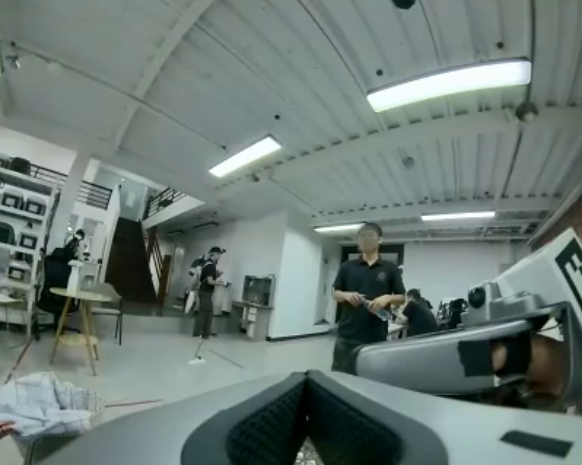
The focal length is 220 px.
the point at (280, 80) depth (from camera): 1.86 meters
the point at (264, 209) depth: 4.89 meters
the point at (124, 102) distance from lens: 2.07 meters
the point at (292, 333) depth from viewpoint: 4.33 meters
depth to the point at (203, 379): 1.81 meters
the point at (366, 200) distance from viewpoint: 3.86 meters
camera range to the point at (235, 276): 4.88 meters
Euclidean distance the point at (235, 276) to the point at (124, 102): 3.83 meters
